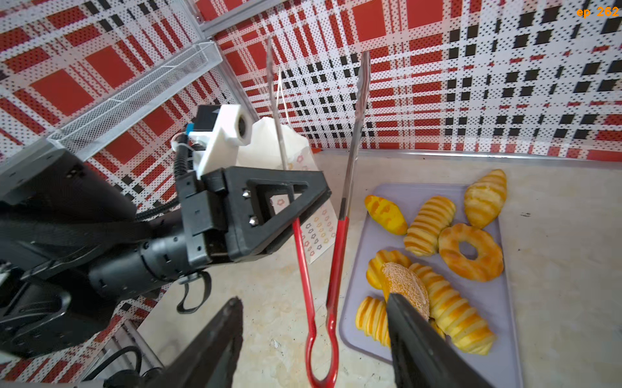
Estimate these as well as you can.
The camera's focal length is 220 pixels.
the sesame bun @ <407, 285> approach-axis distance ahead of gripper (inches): 7.0
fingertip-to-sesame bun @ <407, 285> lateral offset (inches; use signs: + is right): 5.8
